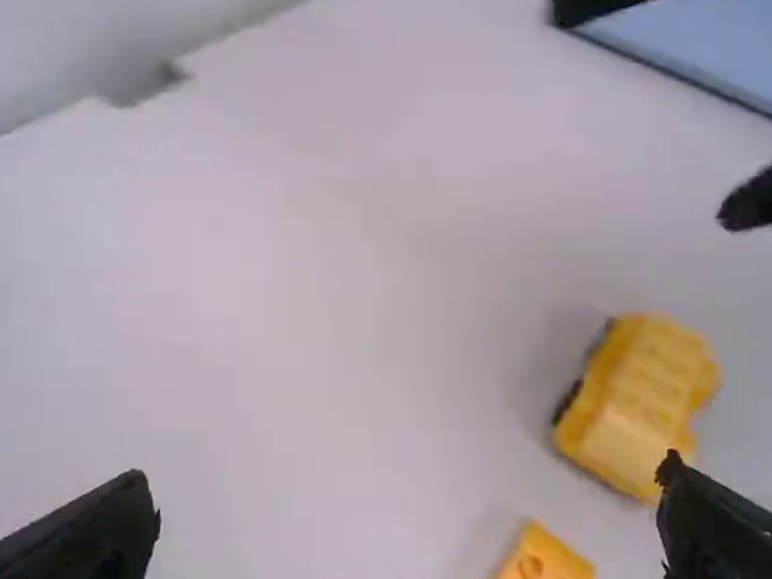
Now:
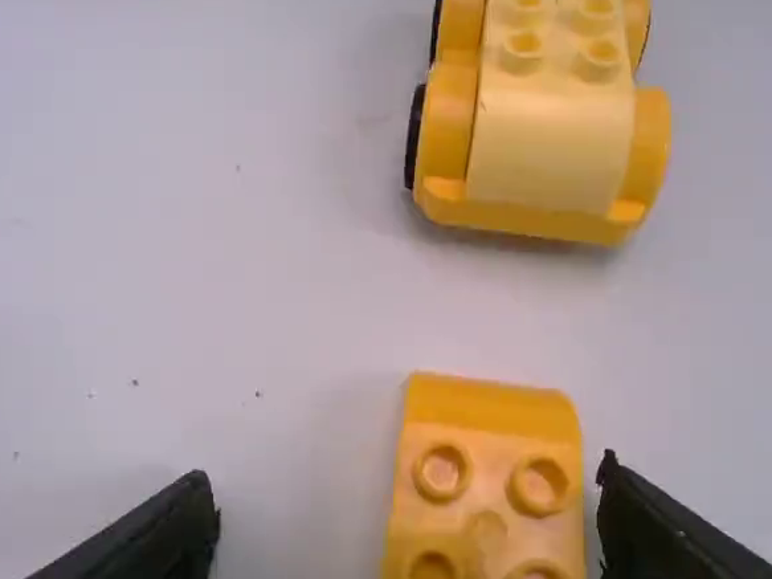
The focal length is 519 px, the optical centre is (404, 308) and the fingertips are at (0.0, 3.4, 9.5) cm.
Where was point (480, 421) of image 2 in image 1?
[553, 557]
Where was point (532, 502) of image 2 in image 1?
out of view
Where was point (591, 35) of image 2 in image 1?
[665, 403]
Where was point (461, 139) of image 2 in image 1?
[584, 417]
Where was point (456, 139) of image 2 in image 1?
[582, 416]
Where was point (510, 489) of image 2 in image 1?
out of view
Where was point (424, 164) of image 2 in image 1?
[564, 427]
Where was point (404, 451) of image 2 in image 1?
[518, 552]
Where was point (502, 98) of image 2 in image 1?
[614, 417]
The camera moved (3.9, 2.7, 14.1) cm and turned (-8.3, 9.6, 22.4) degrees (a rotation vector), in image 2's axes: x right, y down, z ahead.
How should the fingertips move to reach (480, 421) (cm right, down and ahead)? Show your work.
Same point in image 1: (553, 557)
Lens distortion: too large to triangulate
Depth: about 9.0 cm
Right of the camera = (x - centre x) * depth / focal length = (480 - 404) * 9.0 / 519 = 1.3 cm
Down from the camera = (y - centre y) * depth / focal length = (421 - 308) * 9.0 / 519 = 2.0 cm
From the fingertips = (right, down, depth) - fingertips = (1.3, 2.0, 9.0) - (0.0, 3.4, 9.5) = (1.3, -1.4, -0.5) cm
Would the fingertips close on that exact spot? maybe
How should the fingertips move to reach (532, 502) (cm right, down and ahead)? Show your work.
Same point in image 1: out of view, so can't triangulate
Depth: about 8.2 cm
Right of the camera = (x - centre x) * depth / focal length = (532 - 404) * 8.2 / 519 = 2.0 cm
Down from the camera = (y - centre y) * depth / focal length = (502 - 308) * 8.2 / 519 = 3.1 cm
From the fingertips = (right, down, depth) - fingertips = (2.0, 3.1, 8.2) - (0.0, 3.4, 9.5) = (2.0, -0.3, -1.3) cm
Would the fingertips close on that exact spot? maybe
